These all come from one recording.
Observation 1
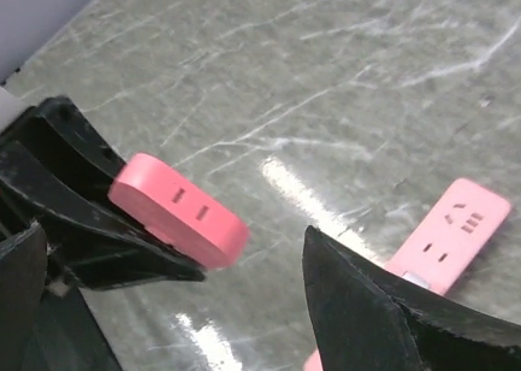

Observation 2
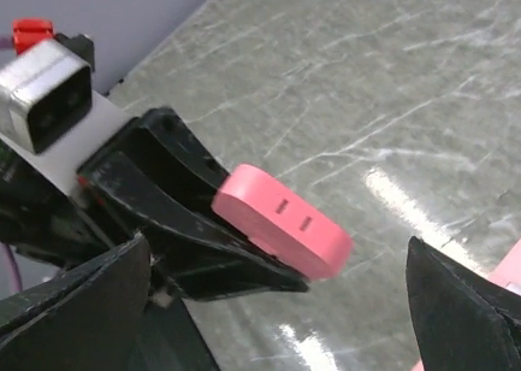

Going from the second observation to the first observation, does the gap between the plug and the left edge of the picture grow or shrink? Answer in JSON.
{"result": "shrink"}
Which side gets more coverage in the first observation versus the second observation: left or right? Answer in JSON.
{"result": "right"}
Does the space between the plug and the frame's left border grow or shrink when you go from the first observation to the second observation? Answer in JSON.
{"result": "grow"}
